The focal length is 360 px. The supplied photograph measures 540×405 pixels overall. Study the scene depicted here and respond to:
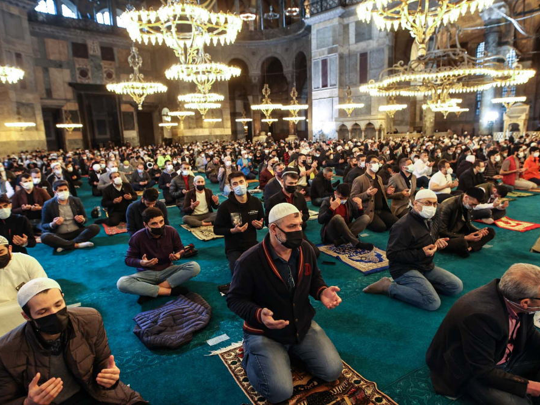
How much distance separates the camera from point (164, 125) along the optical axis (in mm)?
25218

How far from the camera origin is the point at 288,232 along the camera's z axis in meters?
2.41

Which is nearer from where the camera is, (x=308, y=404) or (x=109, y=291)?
(x=308, y=404)

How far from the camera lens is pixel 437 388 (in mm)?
2434

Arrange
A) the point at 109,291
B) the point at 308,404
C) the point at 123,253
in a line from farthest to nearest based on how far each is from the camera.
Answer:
the point at 123,253, the point at 109,291, the point at 308,404

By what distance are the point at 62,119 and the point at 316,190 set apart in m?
20.5

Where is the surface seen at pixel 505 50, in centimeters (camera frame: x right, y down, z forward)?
(1459, -946, 2224)

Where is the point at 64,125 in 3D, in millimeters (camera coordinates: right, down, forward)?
(-12039, -4512, 21121)

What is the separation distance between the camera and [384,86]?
12.6 m

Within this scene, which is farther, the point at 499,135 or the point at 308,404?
the point at 499,135

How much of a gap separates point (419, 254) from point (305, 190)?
18.7 feet

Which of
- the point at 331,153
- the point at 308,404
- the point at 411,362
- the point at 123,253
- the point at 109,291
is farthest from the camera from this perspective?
the point at 331,153

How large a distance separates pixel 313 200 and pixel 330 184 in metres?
0.52

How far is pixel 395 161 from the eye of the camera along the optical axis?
11.8 m

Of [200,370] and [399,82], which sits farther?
[399,82]

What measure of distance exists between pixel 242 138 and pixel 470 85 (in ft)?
65.5

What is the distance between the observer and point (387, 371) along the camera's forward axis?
9.04 ft

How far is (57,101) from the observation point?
21.9 m

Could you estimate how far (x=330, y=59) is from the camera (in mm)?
22337

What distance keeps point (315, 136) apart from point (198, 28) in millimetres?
16593

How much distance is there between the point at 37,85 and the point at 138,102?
38.9 feet

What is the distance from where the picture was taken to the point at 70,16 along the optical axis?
2306cm

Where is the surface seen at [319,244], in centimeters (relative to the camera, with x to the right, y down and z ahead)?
(78, 66, 569)
